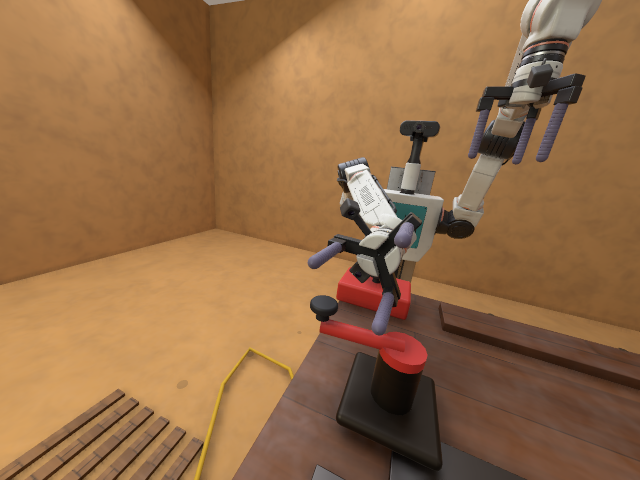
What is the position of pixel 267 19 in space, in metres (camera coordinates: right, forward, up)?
(-0.588, 2.606, 2.471)

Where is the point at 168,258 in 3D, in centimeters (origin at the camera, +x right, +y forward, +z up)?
(-161.6, 248.1, -19.7)

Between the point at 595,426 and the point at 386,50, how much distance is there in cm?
288.2

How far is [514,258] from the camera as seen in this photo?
2313 millimetres

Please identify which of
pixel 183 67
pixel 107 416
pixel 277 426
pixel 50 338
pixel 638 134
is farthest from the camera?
pixel 183 67

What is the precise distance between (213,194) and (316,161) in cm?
170.8

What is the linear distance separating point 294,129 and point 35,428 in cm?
292.4

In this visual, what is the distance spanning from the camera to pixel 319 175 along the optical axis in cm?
283.3

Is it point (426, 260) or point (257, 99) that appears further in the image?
point (257, 99)

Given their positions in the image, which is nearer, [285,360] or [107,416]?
[107,416]

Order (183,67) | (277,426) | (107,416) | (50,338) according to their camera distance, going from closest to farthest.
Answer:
1. (277,426)
2. (107,416)
3. (50,338)
4. (183,67)

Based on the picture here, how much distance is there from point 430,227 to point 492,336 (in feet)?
1.969

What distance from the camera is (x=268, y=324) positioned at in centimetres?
165.8

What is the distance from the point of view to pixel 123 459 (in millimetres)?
850

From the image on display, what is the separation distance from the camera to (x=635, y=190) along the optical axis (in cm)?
189.5

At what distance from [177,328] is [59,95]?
207.2cm

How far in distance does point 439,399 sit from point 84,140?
299.8 centimetres

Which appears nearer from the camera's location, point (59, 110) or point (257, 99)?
point (59, 110)

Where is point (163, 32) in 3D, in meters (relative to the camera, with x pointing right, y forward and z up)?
(-1.625, 2.414, 2.154)

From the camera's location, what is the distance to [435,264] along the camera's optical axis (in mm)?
2599

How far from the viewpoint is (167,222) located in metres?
2.888

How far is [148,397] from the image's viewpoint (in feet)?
3.566

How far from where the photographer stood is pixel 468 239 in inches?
95.24
